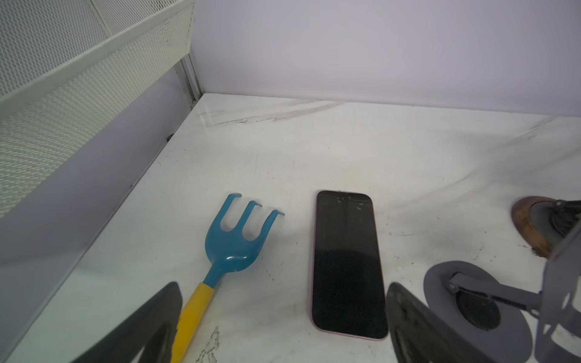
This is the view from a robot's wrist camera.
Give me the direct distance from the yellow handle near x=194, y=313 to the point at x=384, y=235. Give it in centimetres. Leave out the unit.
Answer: 21.5
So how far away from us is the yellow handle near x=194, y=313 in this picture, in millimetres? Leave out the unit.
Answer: 183
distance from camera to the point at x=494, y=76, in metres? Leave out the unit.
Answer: 0.377
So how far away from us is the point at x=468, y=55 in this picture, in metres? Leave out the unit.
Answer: 0.361
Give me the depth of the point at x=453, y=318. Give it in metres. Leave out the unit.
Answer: 0.190
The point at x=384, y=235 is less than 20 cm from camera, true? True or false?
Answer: false
